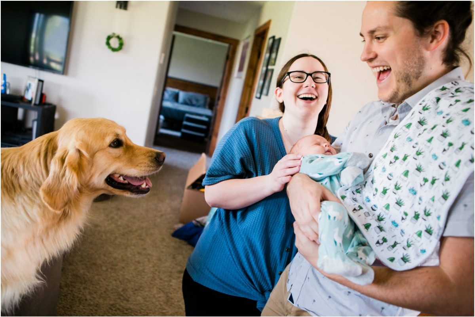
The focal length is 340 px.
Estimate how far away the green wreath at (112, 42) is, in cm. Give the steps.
Edges: (114, 32), (114, 52)
Physical span ≈ 22.8 cm
Span in pixels = 52 − 32 = 20 px
Distance from the camera = focal length × physical span ÷ span in pixels = 340 × 22.8 ÷ 20 = 387.6 cm
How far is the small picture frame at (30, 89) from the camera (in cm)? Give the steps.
Edges: (33, 76), (27, 101)
Physical span ≈ 28.0 cm
Span in pixels = √((33 − 27)² + (101 − 76)²) = 26 px
Distance from the camera = focal length × physical span ÷ span in pixels = 340 × 28.0 ÷ 26 = 366.2 cm
